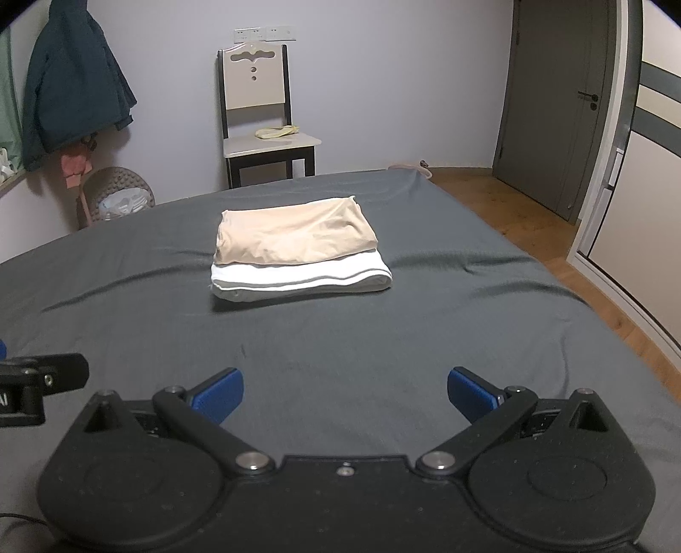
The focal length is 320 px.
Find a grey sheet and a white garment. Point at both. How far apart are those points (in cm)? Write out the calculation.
Grey sheet: at (344, 375), depth ≈ 27.3 cm
White garment: at (358, 273), depth ≈ 35.1 cm
Difference in the image plane ≈ 9.6 cm
Depth difference = 35.1 - 27.3 = 7.8 cm
Straight-line distance = √(difference in the image plane² + depth difference²) = √(9.6² + 7.8²) = 12.4 cm
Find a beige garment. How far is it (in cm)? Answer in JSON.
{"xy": [327, 229], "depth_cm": 38.3}
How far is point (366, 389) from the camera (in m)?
0.263
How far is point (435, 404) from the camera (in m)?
0.251
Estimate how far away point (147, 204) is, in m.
1.304
